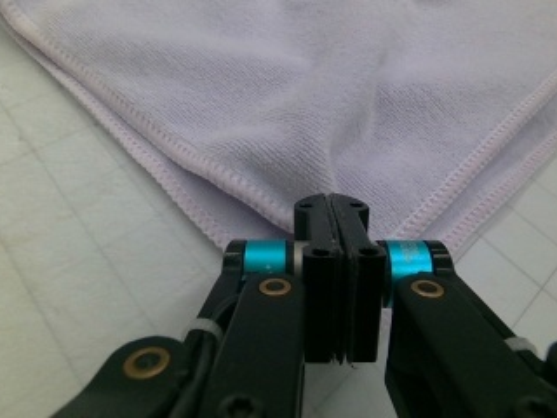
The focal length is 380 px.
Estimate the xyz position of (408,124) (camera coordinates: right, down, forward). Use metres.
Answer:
(0.049, -0.032, 0.139)

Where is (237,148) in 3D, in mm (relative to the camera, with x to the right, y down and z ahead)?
(-11, -17, 106)

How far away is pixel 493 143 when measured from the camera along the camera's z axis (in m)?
0.145

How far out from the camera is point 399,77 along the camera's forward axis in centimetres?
15.2

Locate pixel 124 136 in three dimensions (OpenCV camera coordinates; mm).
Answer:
(-54, -25, 133)

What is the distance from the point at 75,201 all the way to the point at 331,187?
0.258 feet

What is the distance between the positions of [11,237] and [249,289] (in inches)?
3.24

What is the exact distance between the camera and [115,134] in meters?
0.133

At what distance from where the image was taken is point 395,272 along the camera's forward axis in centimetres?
7.9

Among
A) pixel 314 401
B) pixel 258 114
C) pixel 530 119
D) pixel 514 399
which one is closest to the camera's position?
pixel 514 399

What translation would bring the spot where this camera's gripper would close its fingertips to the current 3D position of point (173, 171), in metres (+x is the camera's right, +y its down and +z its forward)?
(-0.048, -0.018, 0.012)

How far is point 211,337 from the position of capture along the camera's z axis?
65 mm

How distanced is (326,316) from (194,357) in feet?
0.096

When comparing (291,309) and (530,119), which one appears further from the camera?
(530,119)

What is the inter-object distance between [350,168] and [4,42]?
0.489ft

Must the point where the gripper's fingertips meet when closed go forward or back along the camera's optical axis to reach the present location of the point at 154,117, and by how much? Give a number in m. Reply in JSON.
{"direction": "forward", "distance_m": 0.022}

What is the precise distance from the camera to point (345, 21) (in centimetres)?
16.6

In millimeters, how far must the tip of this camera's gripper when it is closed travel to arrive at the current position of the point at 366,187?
19

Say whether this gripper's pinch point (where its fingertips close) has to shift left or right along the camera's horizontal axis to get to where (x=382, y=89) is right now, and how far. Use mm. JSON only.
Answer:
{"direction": "right", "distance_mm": 27}

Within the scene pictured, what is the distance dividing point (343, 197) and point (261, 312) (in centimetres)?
4.5

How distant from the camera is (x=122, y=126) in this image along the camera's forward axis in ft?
0.445

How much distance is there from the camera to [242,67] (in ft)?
0.461

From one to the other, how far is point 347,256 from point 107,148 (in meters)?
0.095

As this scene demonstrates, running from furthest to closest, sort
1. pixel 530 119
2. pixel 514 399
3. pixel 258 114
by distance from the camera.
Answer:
pixel 530 119, pixel 258 114, pixel 514 399

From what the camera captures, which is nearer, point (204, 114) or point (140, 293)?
point (140, 293)

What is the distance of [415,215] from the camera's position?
11.0 cm

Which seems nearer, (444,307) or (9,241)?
(444,307)
